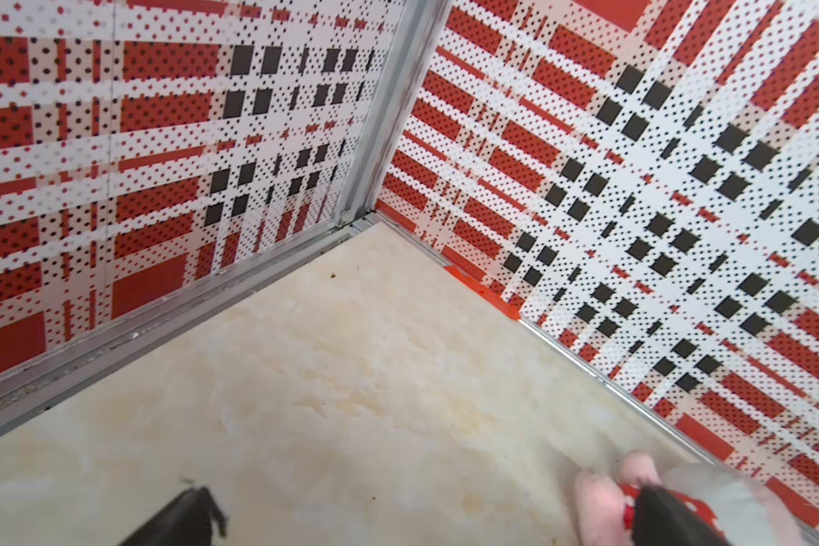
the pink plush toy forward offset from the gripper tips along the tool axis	0.157 meters.
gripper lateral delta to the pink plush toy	0.246 meters to the right.
